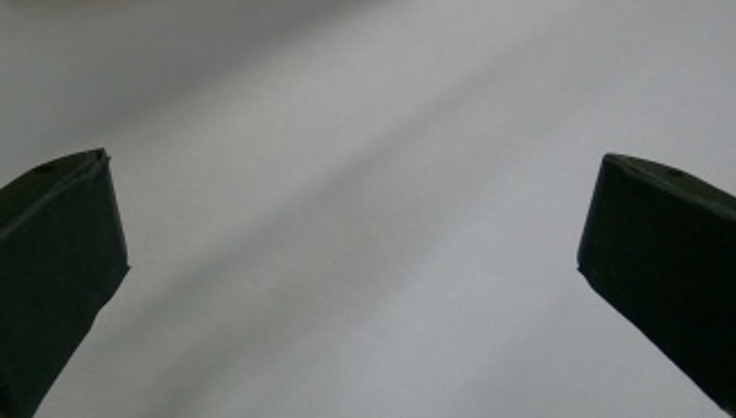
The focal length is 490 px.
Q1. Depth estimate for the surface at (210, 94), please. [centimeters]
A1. That's 19.0 centimetres.

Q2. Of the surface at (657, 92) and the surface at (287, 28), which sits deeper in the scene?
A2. The more distant is the surface at (657, 92).

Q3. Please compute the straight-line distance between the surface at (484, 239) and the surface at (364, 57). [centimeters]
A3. That's roughly 9.5 centimetres.

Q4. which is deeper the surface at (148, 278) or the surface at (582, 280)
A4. The surface at (582, 280) is deeper.

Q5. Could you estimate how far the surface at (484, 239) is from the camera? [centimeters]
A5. Roughly 19.2 centimetres.

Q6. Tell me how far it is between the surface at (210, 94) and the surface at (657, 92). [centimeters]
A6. Roughly 21.8 centimetres.

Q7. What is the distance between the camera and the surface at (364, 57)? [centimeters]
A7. That's 22.0 centimetres.

